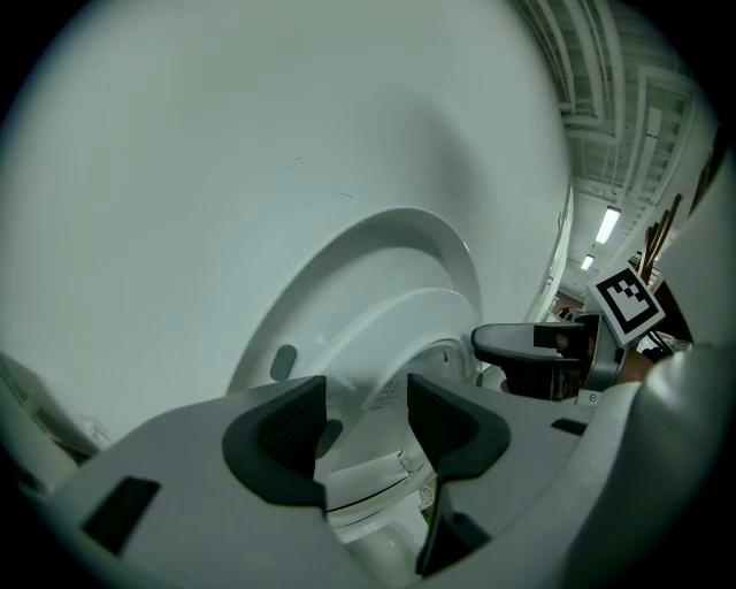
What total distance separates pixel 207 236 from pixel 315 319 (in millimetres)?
130

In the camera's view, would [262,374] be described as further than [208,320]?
Yes

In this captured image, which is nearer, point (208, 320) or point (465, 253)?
point (208, 320)

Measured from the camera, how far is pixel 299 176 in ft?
0.485

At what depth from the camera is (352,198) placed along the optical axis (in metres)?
0.180

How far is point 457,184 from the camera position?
265mm

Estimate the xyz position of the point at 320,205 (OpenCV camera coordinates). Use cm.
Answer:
(-4.7, -8.8, 16.5)

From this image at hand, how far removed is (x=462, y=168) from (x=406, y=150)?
14.6cm

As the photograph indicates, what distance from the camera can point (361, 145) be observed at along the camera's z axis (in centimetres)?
16.7

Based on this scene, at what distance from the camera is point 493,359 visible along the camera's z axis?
119 mm

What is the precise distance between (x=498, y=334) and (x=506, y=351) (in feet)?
0.066

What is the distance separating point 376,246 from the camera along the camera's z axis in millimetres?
193

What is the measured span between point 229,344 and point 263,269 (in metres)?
0.082

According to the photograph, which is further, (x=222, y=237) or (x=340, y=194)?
(x=340, y=194)

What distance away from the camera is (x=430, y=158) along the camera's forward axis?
21.9cm

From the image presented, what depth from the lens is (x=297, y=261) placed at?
0.161 metres

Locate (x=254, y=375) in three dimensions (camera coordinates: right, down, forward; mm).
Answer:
(-110, 84, 146)

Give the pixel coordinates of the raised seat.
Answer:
(397, 328)
